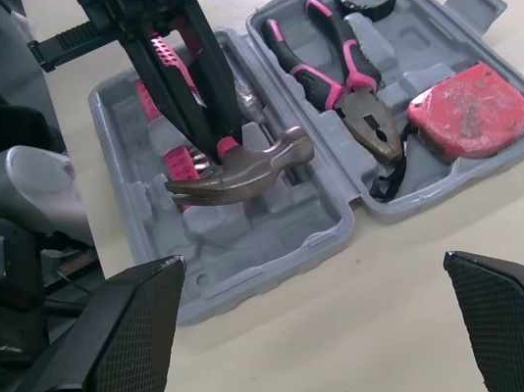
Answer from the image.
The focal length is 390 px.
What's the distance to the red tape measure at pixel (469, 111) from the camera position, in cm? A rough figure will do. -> Roughly 22 cm.
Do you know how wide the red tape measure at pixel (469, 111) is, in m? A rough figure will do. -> Roughly 0.06 m.
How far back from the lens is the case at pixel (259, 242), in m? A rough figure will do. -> Roughly 0.22 m.
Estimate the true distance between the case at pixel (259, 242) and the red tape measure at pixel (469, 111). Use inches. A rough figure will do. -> Roughly 6 in.
